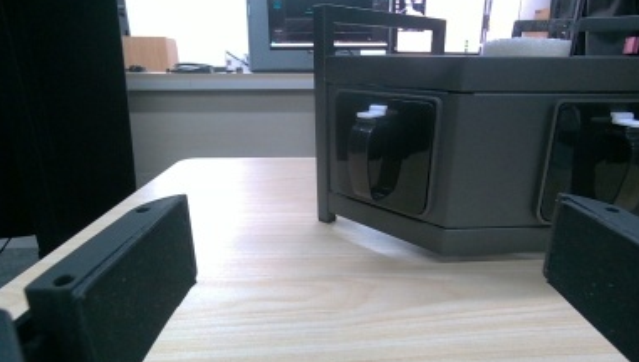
> In the actual world, the point at (61, 9) is how far from the point at (213, 56)? Tell me briefly.
Best guess: 255.0 cm.
> need distance the point at (306, 310) to the point at (393, 361)
Answer in a sentence.
That's roughly 5.5 cm.
> Depth reading at the point at (306, 310)? Tell me briefly.
19.3 cm or so.
> how far away is the point at (213, 56) from the camera in this shot
Tell me briefly.
Roughly 361.2 cm from the viewpoint.
